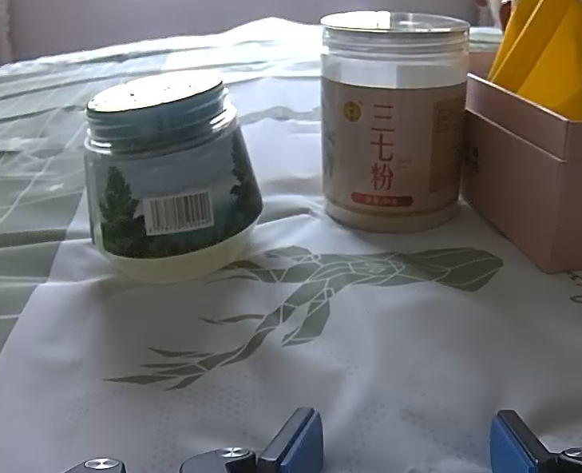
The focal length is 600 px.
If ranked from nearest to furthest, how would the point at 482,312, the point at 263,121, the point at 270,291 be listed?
the point at 482,312 → the point at 270,291 → the point at 263,121

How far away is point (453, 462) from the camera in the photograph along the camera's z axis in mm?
148

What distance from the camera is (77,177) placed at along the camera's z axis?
1.293 feet

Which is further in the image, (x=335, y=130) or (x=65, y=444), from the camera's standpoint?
(x=335, y=130)

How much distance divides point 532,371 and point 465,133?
0.156 meters

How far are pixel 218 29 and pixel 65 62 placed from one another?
1.239 meters

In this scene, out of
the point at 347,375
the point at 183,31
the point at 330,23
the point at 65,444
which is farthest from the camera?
the point at 183,31

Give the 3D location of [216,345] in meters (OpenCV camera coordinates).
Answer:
(-0.027, 0.038, 0.210)

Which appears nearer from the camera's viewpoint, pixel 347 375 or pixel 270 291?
pixel 347 375

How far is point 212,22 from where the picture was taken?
2.174m

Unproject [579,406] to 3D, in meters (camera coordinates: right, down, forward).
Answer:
(0.085, 0.051, 0.159)

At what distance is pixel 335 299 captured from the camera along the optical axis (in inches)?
9.07

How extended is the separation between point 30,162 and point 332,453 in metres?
0.386

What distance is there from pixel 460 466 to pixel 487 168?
175 millimetres

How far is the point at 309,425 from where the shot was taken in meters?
0.143

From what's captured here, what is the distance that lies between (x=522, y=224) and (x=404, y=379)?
0.370 ft

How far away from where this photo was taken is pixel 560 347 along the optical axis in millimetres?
186

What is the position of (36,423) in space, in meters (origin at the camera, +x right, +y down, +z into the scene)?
(-0.083, 0.056, 0.171)

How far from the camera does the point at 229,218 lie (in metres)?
0.267

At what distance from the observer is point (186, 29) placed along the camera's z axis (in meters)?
2.170

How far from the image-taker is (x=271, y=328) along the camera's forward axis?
8.56 inches

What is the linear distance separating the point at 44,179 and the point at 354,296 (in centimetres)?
27.3

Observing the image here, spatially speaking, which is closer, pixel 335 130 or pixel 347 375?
pixel 347 375
